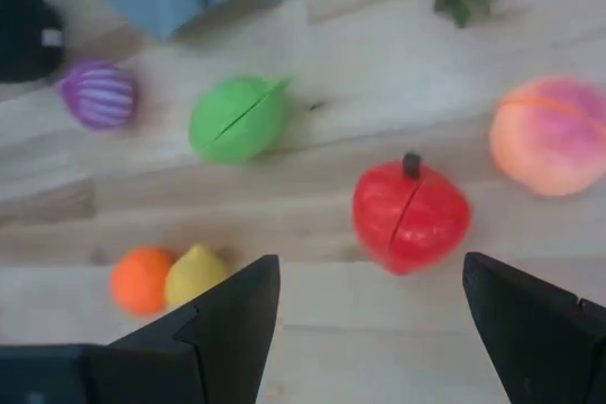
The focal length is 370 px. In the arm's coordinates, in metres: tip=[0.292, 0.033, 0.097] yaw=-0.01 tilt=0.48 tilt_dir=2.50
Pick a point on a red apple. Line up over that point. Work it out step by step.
Red apple: pixel (410, 217)
Where the gripper would land: (416, 233)
Offset right in the image ≈ -0.003 m
Offset up in the image ≈ 0.008 m
Image right, in the arm's axes = (cos(yaw), sin(yaw)) = (cos(-0.01), sin(-0.01)) = (1.000, -0.010)
Image up, in the arm's axes = (-sin(yaw), cos(yaw)) = (0.010, 1.000)
Move = offset right × image right + offset up × image up = -0.003 × (1.000, -0.010) + 0.008 × (0.010, 1.000) = (-0.003, 0.008) m
New position = tip + move = (0.292, 0.033) + (-0.003, 0.008) = (0.289, 0.041) m
Length of the move = √((-0.003)² + 0.008²) = 0.009 m
Already lined up (within 0.02 m)? 0.009 < 0.02, so yes
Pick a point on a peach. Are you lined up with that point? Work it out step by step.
Peach: pixel (556, 134)
Where the gripper would land: (416, 233)
Offset right in the image ≈ 0.056 m
Offset up in the image ≈ 0.045 m
Image right, in the arm's axes = (cos(yaw), sin(yaw)) = (cos(-0.01), sin(-0.01)) = (1.000, -0.010)
Image up, in the arm's axes = (-sin(yaw), cos(yaw)) = (0.010, 1.000)
Move = offset right × image right + offset up × image up = 0.056 × (1.000, -0.010) + 0.045 × (0.010, 1.000) = (0.056, 0.044) m
New position = tip + move = (0.292, 0.033) + (0.056, 0.044) = (0.348, 0.077) m
Length of the move = √(0.056² + 0.044²) = 0.071 m
Lined up (within 0.02 m)? 0.071 ≥ 0.02, so no
